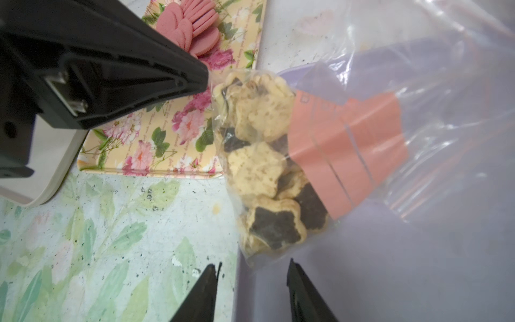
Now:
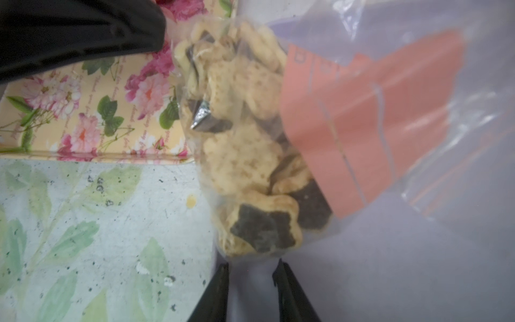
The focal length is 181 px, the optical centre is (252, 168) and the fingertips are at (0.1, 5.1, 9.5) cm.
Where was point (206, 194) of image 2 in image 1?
[228, 202]
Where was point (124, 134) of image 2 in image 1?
[169, 156]
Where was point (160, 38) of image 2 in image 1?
[205, 84]
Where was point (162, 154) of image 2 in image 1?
[196, 171]
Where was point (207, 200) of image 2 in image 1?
[230, 207]
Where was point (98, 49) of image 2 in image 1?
[166, 95]
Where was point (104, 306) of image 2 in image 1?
[147, 289]
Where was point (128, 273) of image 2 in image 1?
[166, 265]
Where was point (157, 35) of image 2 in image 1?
[203, 82]
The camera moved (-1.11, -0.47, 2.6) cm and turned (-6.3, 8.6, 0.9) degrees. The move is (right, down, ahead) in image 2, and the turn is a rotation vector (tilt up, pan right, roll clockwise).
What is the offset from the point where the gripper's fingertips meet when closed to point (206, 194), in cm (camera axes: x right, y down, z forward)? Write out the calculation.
Same point in image 1: (228, 202)
Lens distortion: small, but non-square pixels can throw off triangulation
Depth ≈ 11.1 cm
Right of the camera = (x − centre x) × depth / focal length = (206 − 252) × 11.1 / 181 = -2.8 cm
Down from the camera = (y − centre y) × depth / focal length = (194 − 168) × 11.1 / 181 = 1.6 cm
Offset = (right, down, depth) − fingertips = (-2.8, 1.6, 11.1) − (0.1, 5.1, 9.5) = (-2.9, -3.5, 1.6) cm
Between the fingers? no
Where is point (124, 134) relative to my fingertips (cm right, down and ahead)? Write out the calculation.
Same point in image 1: (169, 156)
Lens distortion: small
Corrected for the turn = (169, 156) rotated by (6.3, -8.6, -0.9) degrees = (132, 135)
Disparity in x = 132 − 124 = 8 px, too small to triangulate
Depth ≈ 14.2 cm
Right of the camera ≈ -10.1 cm
Down from the camera ≈ -2.5 cm
Offset = (right, down, depth) − fingertips = (-10.1, -2.5, 14.2) − (0.1, 5.1, 9.5) = (-10.2, -7.6, 4.7) cm
Between the fingers? no
